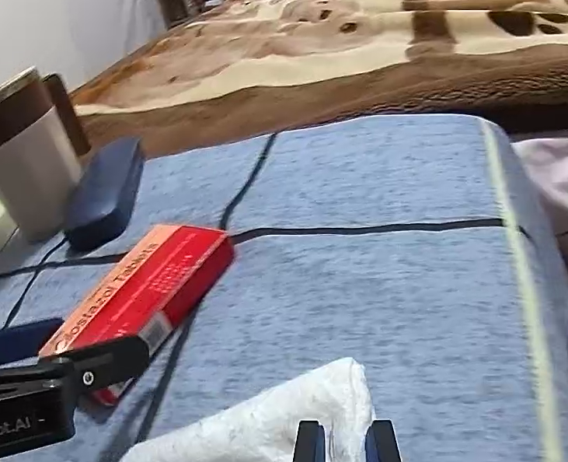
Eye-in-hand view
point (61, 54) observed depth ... 171.3 cm
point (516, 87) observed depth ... 39.3 cm
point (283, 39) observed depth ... 88.6 cm
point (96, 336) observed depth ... 22.3 cm
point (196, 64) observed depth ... 89.8 cm
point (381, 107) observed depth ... 42.8 cm
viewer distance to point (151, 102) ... 76.2 cm
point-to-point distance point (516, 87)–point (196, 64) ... 66.2 cm
